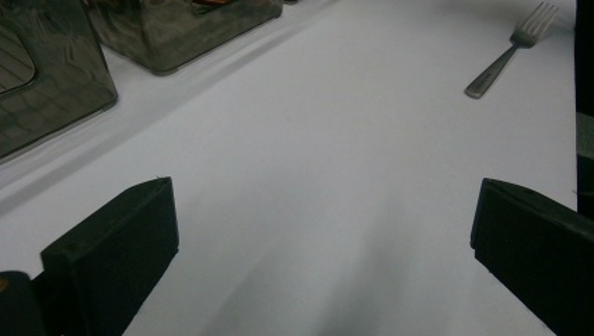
Operator: Based on this photo, what's the distance between the steel fork seen at (513, 49) and pixel (168, 291)?
Robot: About 36.1 centimeters.
Operator: What is the direct line distance between pixel (491, 186) and pixel (484, 121)?
Robot: About 16.8 centimeters.
Operator: What depth does the camera see pixel (484, 121) at?
Robot: About 21.9 centimeters.
Operator: Say the depth of the steel fork seen at (513, 49).
Robot: About 29.9 centimeters.
Operator: I'm wondering how far pixel (526, 45) is from pixel (152, 318).
Robot: About 39.3 centimeters.
Operator: What depth would a depth sensor at the camera report for pixel (526, 45)?
Robot: About 30.8 centimeters.
